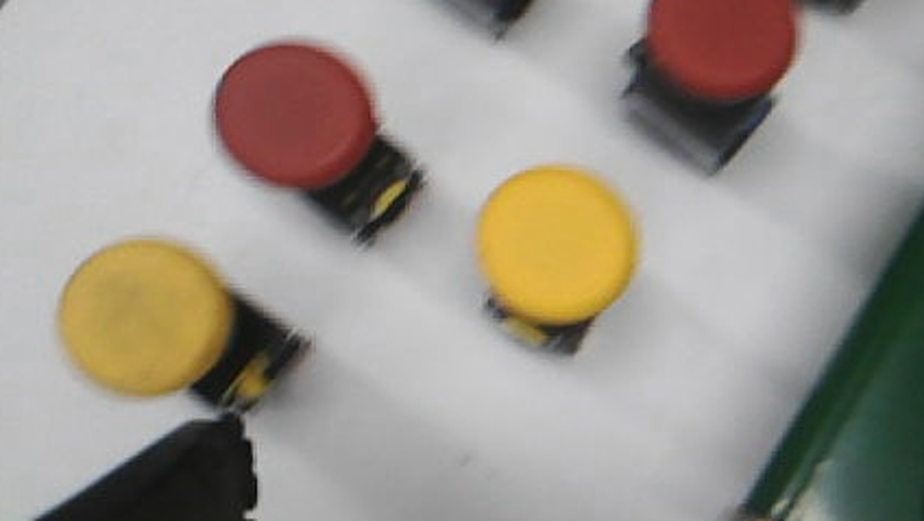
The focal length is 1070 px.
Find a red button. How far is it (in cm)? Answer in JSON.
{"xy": [722, 18], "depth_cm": 26.0}
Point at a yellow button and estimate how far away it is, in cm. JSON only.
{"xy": [147, 312], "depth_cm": 24.2}
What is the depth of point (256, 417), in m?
0.311
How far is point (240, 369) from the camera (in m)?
0.277
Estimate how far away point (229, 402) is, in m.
0.278
